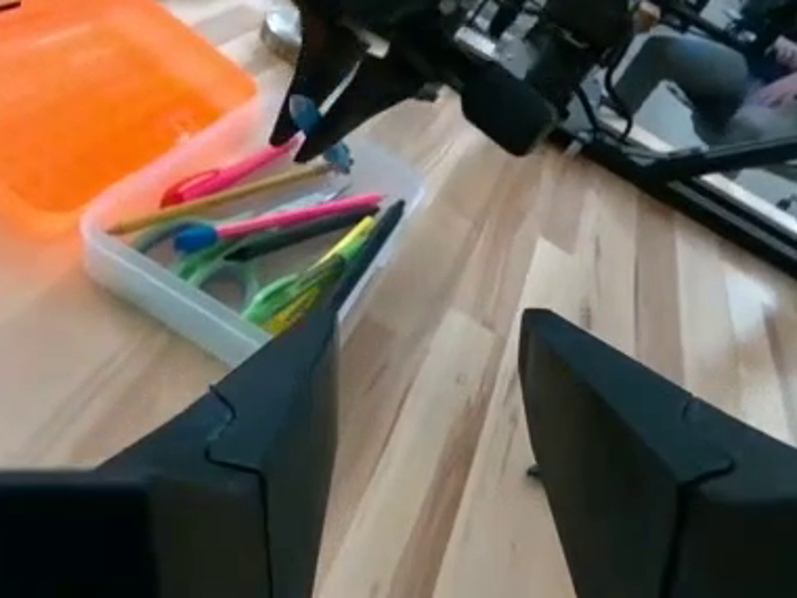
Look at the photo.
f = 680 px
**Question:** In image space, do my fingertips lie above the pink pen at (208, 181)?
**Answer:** no

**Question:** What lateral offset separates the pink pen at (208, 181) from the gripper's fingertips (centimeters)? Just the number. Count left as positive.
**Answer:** 11

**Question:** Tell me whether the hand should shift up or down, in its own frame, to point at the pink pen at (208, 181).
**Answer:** down

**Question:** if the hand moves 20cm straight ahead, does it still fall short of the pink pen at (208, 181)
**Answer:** yes

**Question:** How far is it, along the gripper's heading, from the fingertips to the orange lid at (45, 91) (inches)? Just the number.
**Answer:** 12

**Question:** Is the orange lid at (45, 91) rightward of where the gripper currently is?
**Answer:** no

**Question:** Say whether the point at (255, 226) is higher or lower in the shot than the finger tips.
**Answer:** higher

